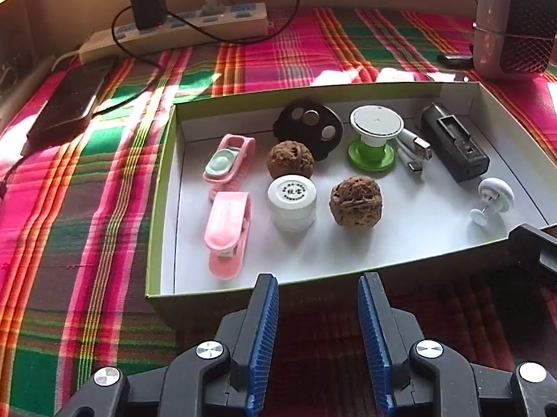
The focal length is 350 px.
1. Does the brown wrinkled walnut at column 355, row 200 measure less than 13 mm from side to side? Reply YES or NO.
NO.
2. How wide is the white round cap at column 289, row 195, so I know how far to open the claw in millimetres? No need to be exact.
24 mm.
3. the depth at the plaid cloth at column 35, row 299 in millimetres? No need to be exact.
149 mm.
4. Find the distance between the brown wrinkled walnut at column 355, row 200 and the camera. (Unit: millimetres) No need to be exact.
173 mm.
